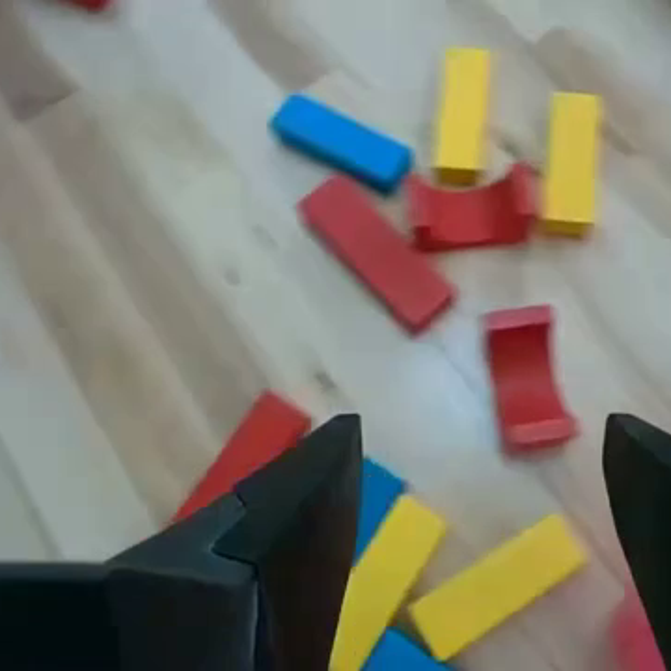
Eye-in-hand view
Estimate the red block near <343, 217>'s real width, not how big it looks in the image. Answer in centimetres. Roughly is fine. 3 cm
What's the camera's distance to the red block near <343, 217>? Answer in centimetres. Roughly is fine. 31 cm
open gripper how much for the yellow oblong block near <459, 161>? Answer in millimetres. 25 mm
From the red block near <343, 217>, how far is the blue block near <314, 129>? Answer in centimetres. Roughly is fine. 5 cm
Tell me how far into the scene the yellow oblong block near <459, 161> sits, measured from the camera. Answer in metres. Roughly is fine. 0.31 m
